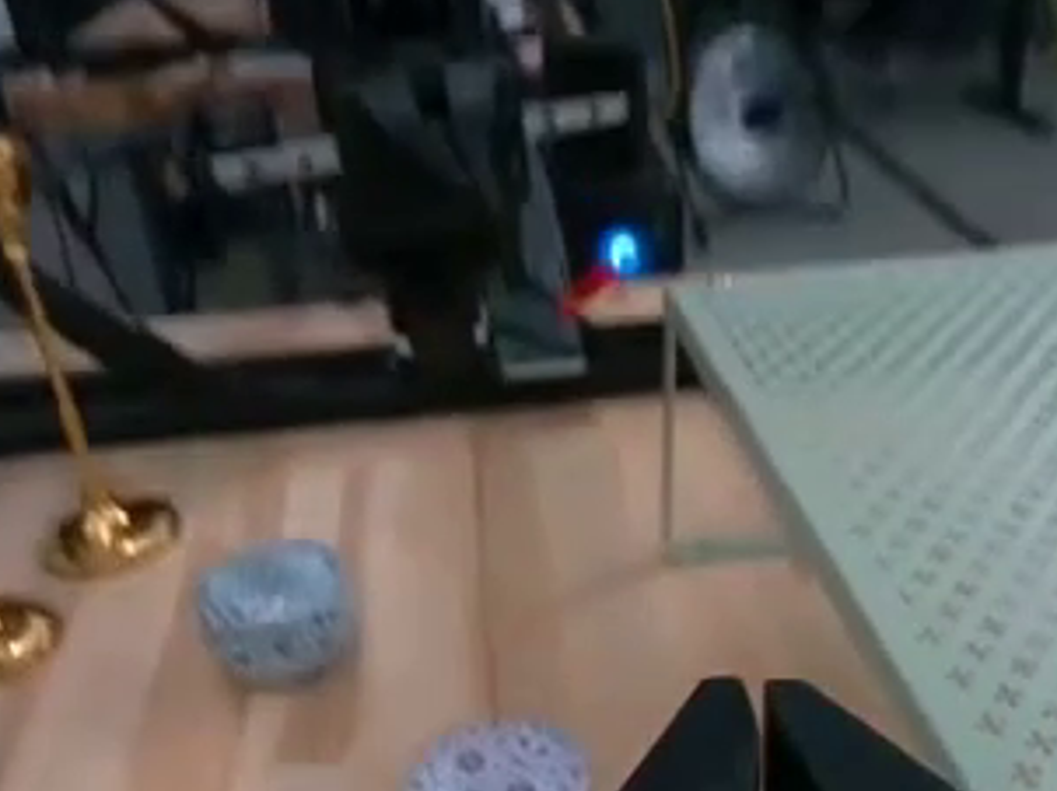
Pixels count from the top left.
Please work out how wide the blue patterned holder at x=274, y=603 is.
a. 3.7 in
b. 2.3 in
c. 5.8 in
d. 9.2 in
b
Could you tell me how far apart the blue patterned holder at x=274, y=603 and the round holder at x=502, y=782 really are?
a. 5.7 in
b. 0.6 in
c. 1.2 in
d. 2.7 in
a
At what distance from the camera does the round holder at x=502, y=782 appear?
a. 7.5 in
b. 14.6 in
b
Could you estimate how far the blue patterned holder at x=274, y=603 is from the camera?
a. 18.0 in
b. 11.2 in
a
